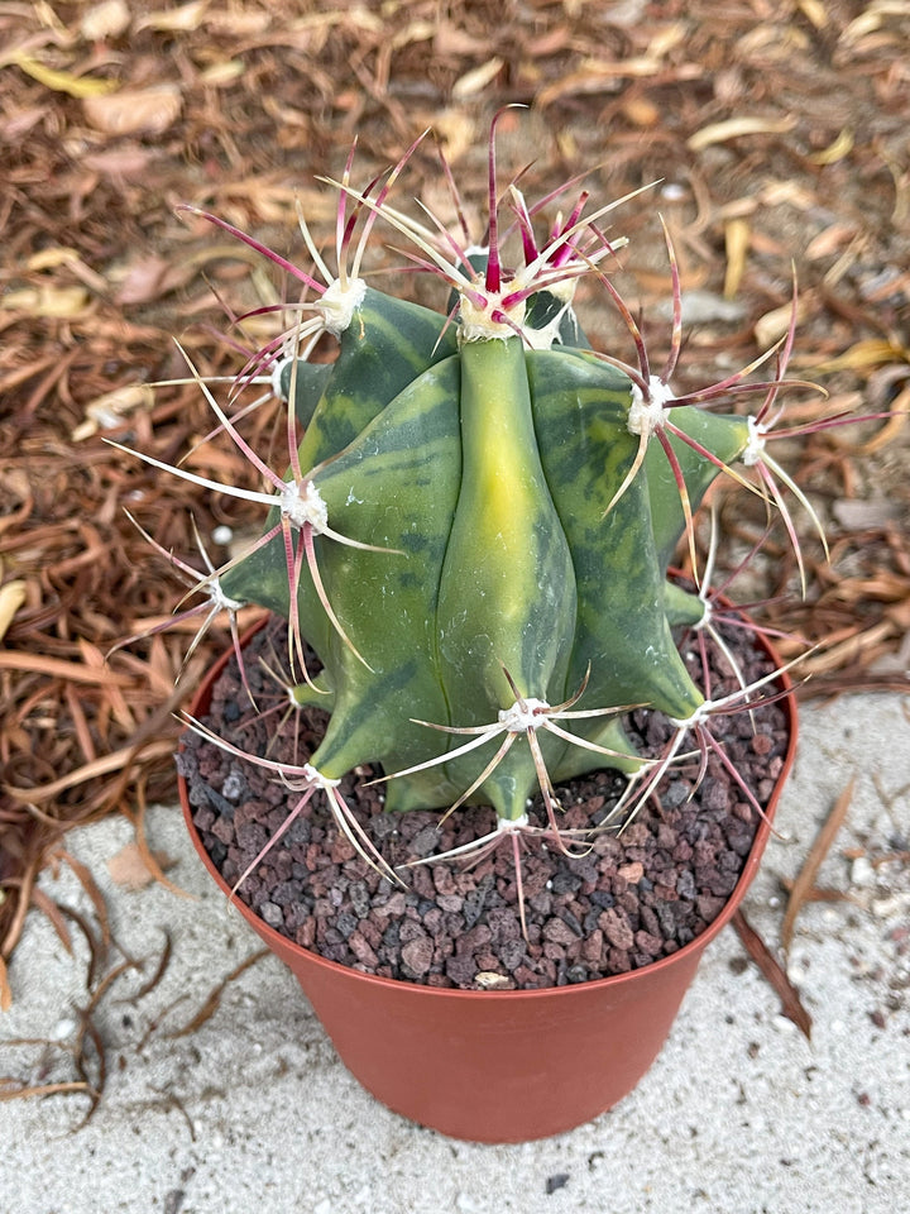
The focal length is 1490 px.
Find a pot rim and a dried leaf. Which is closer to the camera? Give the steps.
Pot rim: pixel (541, 990), depth: about 32.7 cm
Dried leaf: pixel (814, 864), depth: about 45.1 cm
Comparison: 32.7 < 45.1
Closer: pot rim
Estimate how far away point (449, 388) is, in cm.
29.9
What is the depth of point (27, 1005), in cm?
43.8
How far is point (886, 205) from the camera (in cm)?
60.2
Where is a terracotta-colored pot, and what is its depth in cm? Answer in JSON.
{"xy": [498, 1031], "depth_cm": 34.0}
